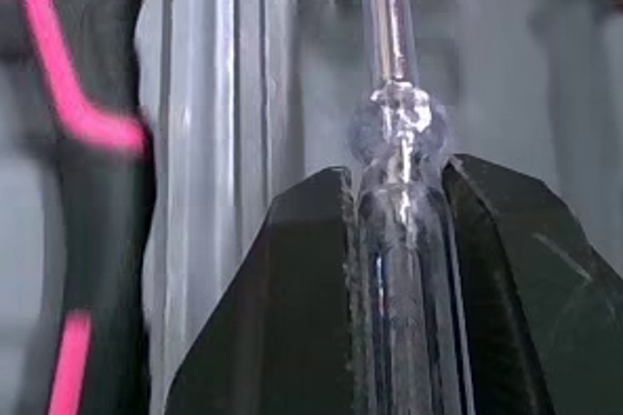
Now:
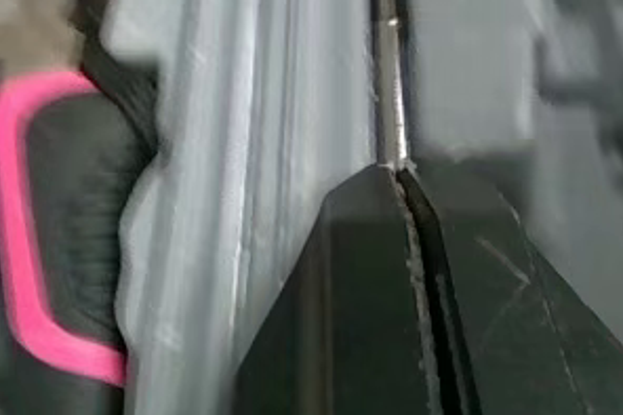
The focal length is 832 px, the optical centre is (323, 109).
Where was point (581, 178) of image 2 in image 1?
out of view
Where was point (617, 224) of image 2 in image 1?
[518, 16]
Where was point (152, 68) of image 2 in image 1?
out of view
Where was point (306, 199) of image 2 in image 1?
[282, 15]
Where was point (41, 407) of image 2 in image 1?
[90, 170]
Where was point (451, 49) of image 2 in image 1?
out of view
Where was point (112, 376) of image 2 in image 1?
[140, 146]
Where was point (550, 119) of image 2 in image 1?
out of view
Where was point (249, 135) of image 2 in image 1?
out of view
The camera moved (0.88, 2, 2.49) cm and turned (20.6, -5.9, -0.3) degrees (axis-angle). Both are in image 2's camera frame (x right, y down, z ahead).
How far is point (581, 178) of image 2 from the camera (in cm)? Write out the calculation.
Match in image 1: out of view, so can't triangulate
Estimated depth ≈ 11.5 cm
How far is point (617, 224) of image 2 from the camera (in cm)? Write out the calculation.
Match in image 1: (518, 16)
Lens distortion: small
With the camera's turn undone = (518, 16) rotated by (-20.6, 5.9, 0.3) degrees = (618, 323)
Disparity in y = 323 - 224 = 99 px
Pixels from centre = 323 - 109 = 214 px
Depth = (focal length * move down - pixels from centre * move ahead) / disparity = (832 * 2 - 214 * 2.49) / 99 = (1664 - 532.86) / 99 = 1131.14 / 99 = 11.4 cm
